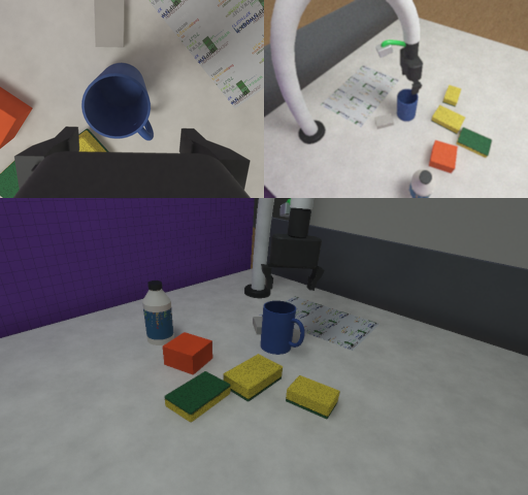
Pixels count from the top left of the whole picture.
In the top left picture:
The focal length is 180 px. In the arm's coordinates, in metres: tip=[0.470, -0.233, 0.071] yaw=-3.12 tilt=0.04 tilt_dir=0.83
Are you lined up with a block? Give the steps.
Block: at (109, 22)
Where the gripper would land: (130, 92)
Error right in the picture: about -0.032 m
Error up in the picture: about 0.107 m
Picture right, in the arm's axes = (cos(yaw), sin(yaw)) = (cos(-3.12), sin(-3.12)) = (-1.000, -0.022)
Picture up, in the arm's axes = (-sin(yaw), cos(yaw)) = (0.022, -1.000)
Move = error right * picture right + error up * picture up = -0.032 * (-1.000, -0.022) + 0.107 * (0.022, -1.000) = (0.034, -0.106) m
New position = tip + move = (0.470, -0.233) + (0.034, -0.106) = (0.504, -0.339) m
Distance to move = sqrt(0.034^2 + (-0.106)^2) = 0.111 m
Lined up (within 0.02 m)? 0.111 >= 0.02, so no
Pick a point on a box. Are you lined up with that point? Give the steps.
Box: at (1, 116)
Where the gripper would land: (130, 92)
Error right in the picture: about -0.196 m
Error up in the picture: about -0.029 m
Picture right, in the arm's axes = (cos(yaw), sin(yaw)) = (cos(-3.12), sin(-3.12)) = (-1.000, -0.022)
Picture up, in the arm's axes = (-sin(yaw), cos(yaw)) = (0.022, -1.000)
Move = error right * picture right + error up * picture up = -0.196 * (-1.000, -0.022) + (-0.029) * (0.022, -1.000) = (0.195, 0.033) m
New position = tip + move = (0.470, -0.233) + (0.195, 0.033) = (0.665, -0.200) m
Distance to move = sqrt(0.195^2 + 0.033^2) = 0.198 m
Lined up (within 0.02 m)? 0.198 >= 0.02, so no
